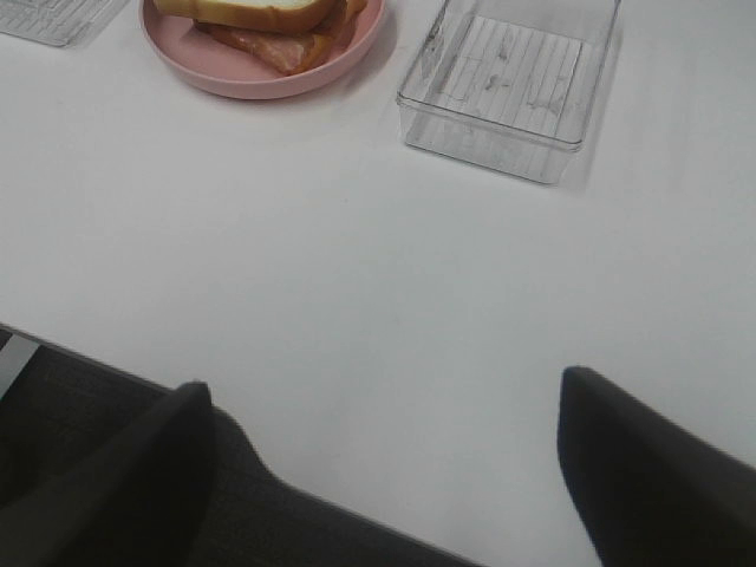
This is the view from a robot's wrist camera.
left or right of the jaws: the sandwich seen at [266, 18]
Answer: Left.
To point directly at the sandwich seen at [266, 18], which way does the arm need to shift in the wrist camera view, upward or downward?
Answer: Up.
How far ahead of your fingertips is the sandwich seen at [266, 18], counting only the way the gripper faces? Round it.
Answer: About 40 centimeters.
